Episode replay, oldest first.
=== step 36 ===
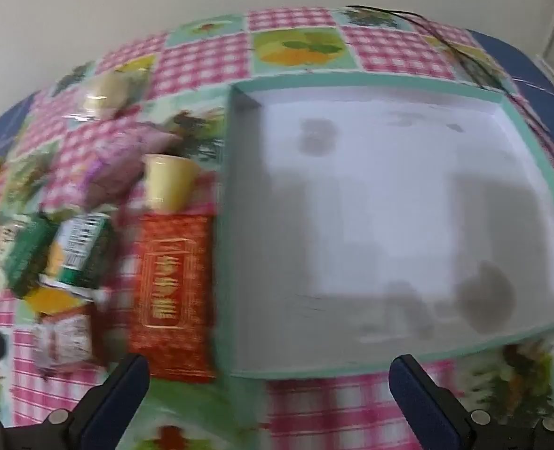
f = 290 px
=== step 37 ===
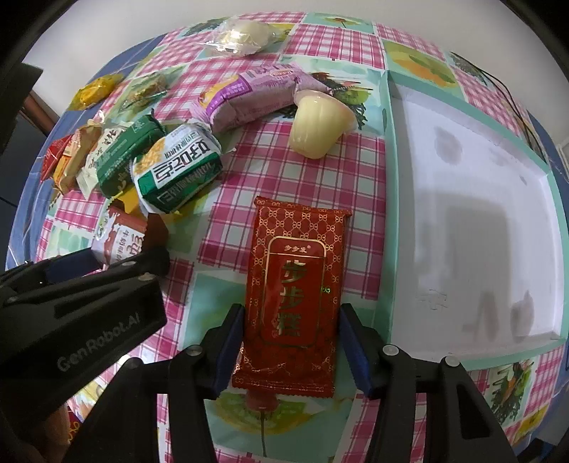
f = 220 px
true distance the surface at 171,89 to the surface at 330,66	186 mm
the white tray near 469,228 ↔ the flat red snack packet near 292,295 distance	148 mm
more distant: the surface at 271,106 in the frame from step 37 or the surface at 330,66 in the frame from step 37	the surface at 330,66 in the frame from step 37
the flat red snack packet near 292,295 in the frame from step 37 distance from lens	115 mm
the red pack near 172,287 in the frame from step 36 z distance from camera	178 mm
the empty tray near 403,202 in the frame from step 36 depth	201 mm
